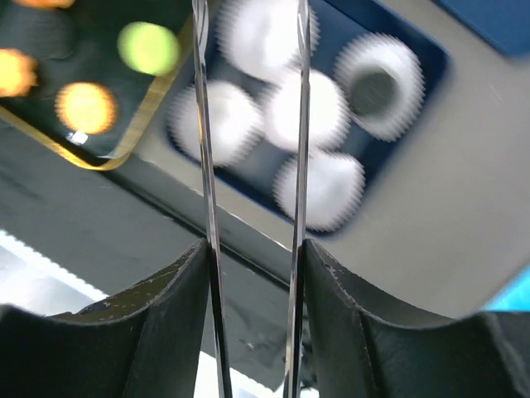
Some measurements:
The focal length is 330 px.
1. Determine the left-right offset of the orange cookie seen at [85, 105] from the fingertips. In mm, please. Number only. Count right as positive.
-169
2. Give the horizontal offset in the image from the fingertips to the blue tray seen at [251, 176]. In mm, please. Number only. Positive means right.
-10
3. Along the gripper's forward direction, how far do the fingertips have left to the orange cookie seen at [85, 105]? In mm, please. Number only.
191
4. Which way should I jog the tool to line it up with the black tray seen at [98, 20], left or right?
left
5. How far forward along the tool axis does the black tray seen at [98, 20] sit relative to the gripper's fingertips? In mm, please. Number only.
249
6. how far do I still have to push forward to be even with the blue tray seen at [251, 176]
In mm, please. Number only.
153
